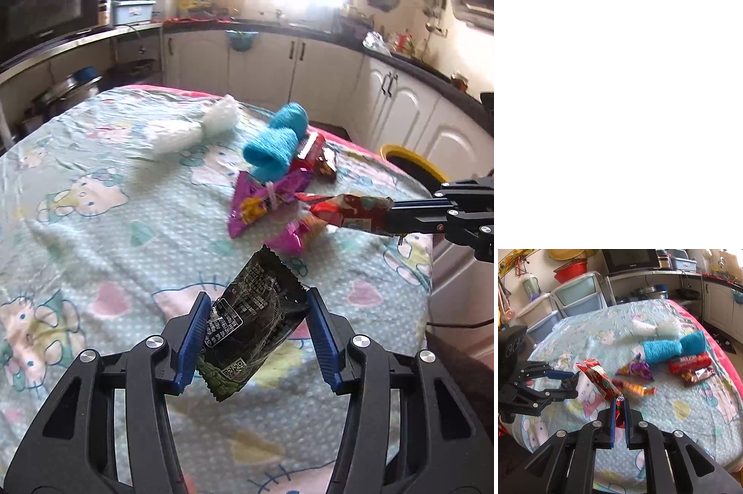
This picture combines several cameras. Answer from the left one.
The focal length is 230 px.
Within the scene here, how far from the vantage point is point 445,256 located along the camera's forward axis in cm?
50.9

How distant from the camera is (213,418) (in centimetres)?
11.6

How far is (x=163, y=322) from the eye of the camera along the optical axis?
0.15 m

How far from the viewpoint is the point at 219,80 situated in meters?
1.24

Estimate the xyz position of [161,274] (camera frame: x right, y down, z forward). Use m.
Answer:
(-0.067, 0.021, 0.175)

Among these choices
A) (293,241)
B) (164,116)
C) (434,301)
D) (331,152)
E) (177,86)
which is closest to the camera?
(293,241)

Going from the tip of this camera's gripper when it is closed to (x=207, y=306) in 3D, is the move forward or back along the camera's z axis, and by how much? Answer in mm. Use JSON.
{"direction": "back", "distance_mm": 20}

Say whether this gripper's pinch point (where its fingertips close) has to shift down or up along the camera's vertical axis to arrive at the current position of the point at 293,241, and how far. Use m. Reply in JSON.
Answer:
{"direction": "up", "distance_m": 0.037}

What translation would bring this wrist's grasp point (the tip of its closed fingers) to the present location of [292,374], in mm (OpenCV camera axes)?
(25, 53, 5)

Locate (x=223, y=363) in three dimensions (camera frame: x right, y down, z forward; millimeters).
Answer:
(-12, 56, 103)

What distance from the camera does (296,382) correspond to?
0.13m

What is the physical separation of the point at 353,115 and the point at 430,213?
1508 mm

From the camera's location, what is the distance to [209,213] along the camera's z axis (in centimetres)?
21.6

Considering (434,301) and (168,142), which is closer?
(168,142)

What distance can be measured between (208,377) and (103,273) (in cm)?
12.7

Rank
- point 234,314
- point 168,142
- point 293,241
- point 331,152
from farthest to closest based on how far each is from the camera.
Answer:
point 331,152 → point 168,142 → point 293,241 → point 234,314

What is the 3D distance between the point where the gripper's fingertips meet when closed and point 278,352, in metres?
0.04

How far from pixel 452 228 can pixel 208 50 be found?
5.155 feet

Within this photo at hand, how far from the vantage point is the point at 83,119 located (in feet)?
1.14

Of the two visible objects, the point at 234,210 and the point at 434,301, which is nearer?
the point at 234,210

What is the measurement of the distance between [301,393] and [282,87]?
1.60 metres

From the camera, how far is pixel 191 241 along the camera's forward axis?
0.639ft

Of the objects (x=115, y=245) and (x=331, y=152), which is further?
(x=331, y=152)

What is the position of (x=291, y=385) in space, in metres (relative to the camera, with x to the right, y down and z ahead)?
(0.028, 0.091, 0.132)

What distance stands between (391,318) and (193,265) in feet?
0.56

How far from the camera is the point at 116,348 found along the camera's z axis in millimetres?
135

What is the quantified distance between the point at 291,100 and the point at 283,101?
51mm
